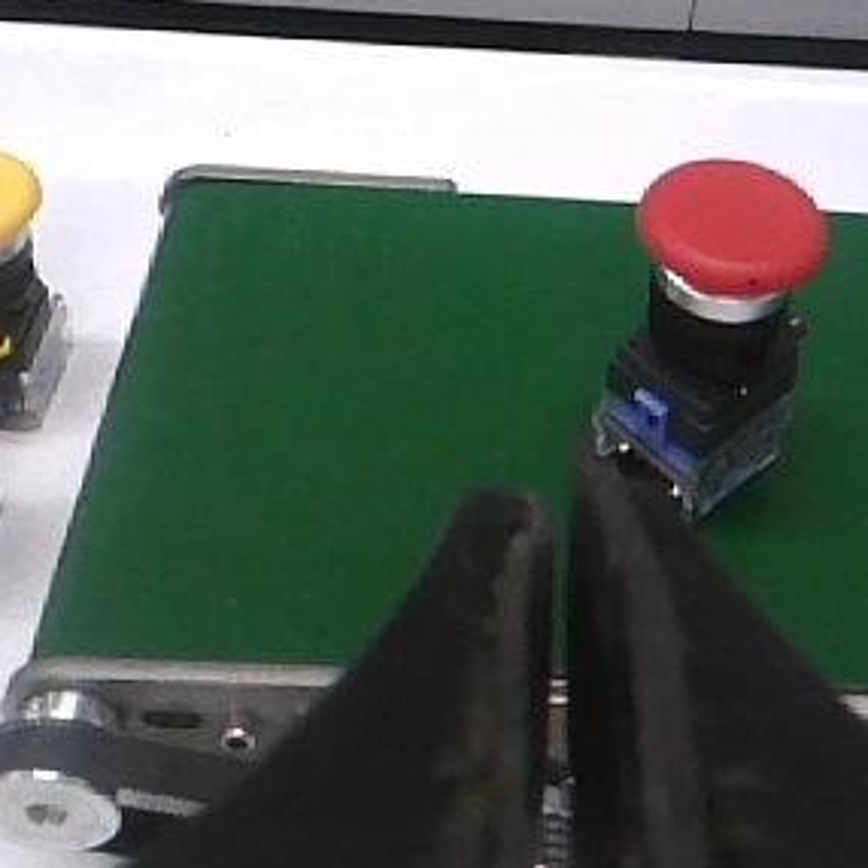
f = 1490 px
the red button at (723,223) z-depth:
29.4 centimeters.
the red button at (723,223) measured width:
3.8 centimeters.
